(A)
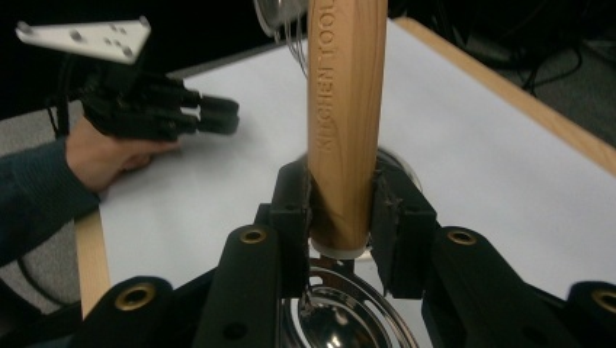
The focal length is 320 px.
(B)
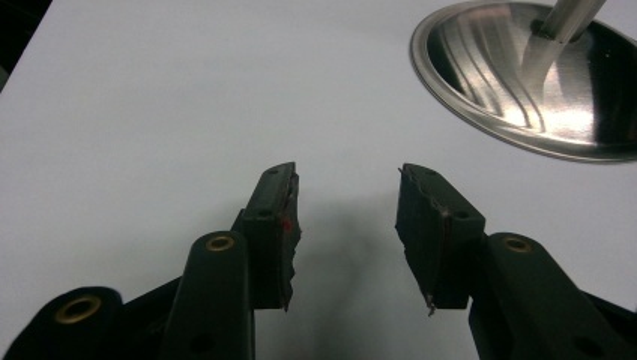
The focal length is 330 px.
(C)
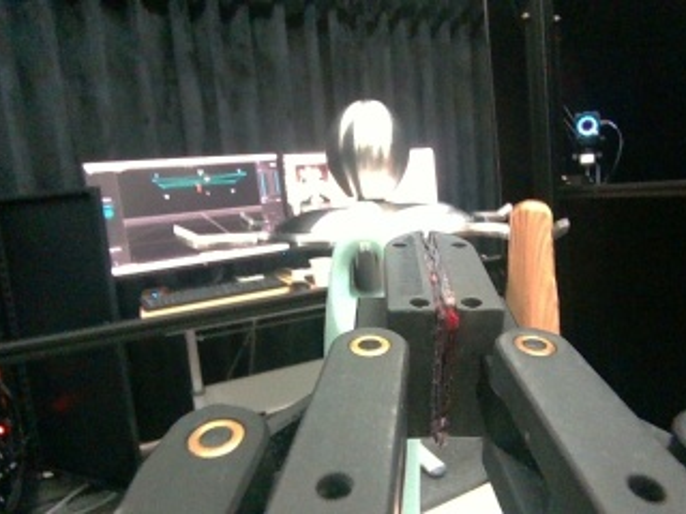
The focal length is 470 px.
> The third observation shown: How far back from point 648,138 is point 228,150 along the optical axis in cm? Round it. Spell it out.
seventy-six centimetres
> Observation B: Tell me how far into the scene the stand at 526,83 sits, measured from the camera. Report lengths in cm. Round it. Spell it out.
sixteen centimetres
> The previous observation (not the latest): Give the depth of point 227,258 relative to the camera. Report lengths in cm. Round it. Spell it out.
six centimetres
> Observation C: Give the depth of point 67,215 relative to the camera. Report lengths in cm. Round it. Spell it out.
one hundred forty-six centimetres
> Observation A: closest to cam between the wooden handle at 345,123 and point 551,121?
the wooden handle at 345,123
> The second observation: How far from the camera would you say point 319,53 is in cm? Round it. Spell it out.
nineteen centimetres
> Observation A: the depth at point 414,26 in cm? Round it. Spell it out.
fifty-four centimetres
